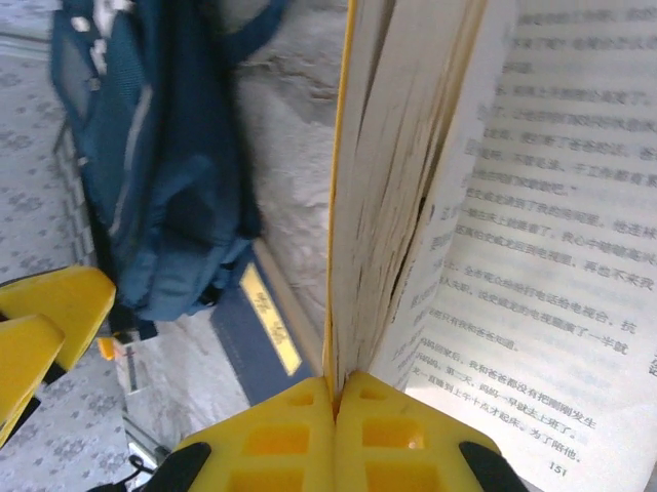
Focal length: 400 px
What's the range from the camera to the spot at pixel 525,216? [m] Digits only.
0.180

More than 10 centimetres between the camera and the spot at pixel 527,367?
yes

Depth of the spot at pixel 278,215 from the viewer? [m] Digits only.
0.315

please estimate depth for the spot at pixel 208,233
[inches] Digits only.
12.6

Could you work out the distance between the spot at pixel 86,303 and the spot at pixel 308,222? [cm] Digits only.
14.6

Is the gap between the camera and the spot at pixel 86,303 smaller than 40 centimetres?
yes

